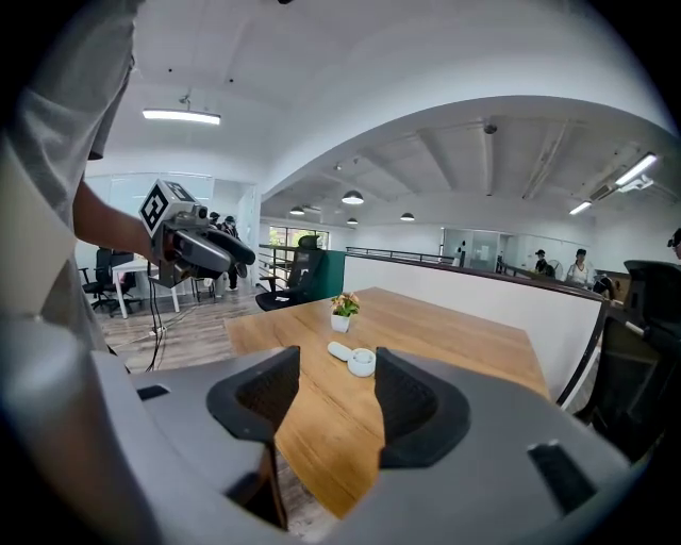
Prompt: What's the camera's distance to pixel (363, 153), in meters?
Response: 3.575m.

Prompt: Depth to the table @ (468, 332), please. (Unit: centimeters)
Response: 56.6cm.

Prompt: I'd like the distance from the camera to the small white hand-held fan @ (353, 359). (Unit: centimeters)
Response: 37.5cm.

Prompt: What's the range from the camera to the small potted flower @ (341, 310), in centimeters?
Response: 54.1cm.

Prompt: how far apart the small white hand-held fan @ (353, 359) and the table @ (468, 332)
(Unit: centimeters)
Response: 56.3cm.

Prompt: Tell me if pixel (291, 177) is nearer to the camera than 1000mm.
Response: Nope.

